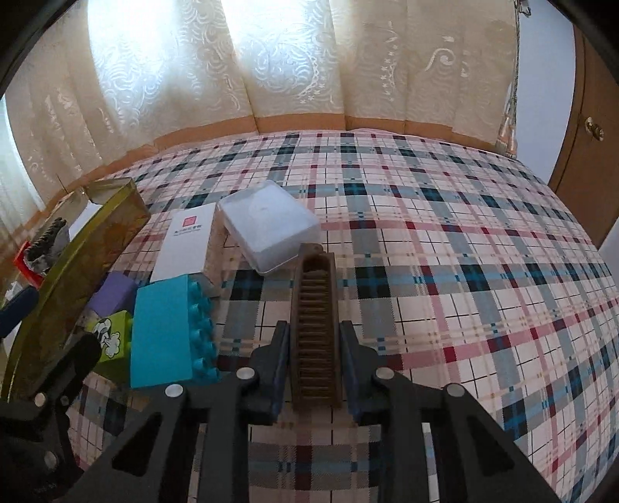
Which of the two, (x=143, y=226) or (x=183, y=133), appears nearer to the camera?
(x=143, y=226)

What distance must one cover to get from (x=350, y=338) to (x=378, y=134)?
0.337 metres

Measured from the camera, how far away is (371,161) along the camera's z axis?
26.3cm

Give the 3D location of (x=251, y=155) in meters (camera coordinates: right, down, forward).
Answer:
(-0.083, -0.153, 0.293)

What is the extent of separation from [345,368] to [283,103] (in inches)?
14.70

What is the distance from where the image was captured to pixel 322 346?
0.110 meters

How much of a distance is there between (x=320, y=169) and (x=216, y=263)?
0.538 ft

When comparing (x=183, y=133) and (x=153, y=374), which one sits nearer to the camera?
(x=153, y=374)

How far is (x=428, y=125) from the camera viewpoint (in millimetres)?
316

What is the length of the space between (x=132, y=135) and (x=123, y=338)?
0.433 meters

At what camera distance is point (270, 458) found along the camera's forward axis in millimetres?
86

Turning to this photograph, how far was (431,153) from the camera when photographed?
0.287m

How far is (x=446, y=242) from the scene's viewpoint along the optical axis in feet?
0.565

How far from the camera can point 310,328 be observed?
115mm

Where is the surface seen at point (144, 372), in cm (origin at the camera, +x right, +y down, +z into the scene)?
(-8.0, 5.0, 8.5)

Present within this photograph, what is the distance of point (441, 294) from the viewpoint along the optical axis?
142mm

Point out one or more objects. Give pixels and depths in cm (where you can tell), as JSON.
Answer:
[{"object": "brown comb", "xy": [315, 313], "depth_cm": 12.1}, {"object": "wooden door", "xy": [588, 128]}]

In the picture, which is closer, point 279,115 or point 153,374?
point 153,374
